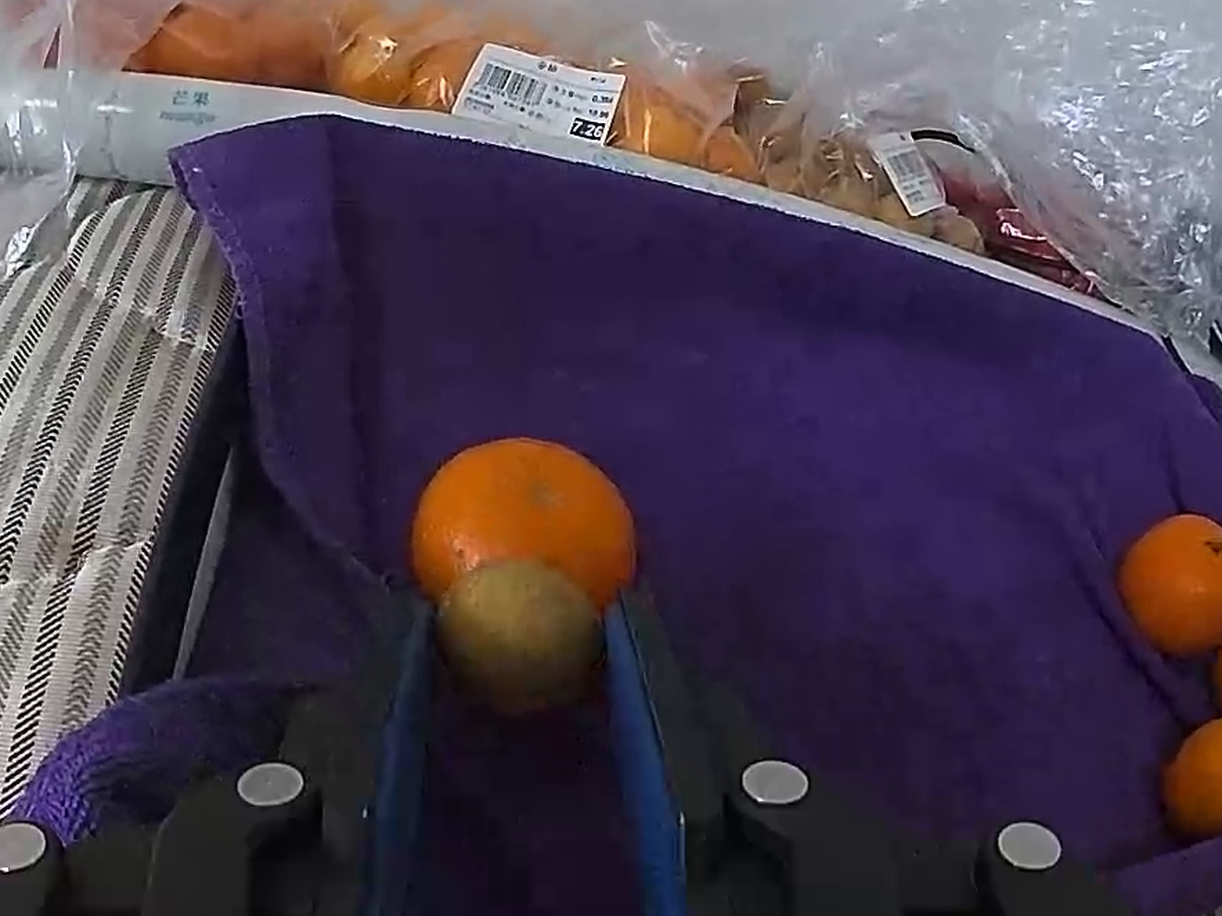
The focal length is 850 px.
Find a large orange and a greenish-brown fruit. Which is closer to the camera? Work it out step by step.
Large orange: pixel (526, 519), depth ~ 14.3 cm
Greenish-brown fruit: pixel (522, 637), depth ~ 11.8 cm
Compare the depths: 11.8 < 14.3
Closer: greenish-brown fruit
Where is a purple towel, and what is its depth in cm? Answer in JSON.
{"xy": [810, 388], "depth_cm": 23.7}
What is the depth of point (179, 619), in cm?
11.9
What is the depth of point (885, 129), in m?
0.31
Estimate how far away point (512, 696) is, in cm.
11.8
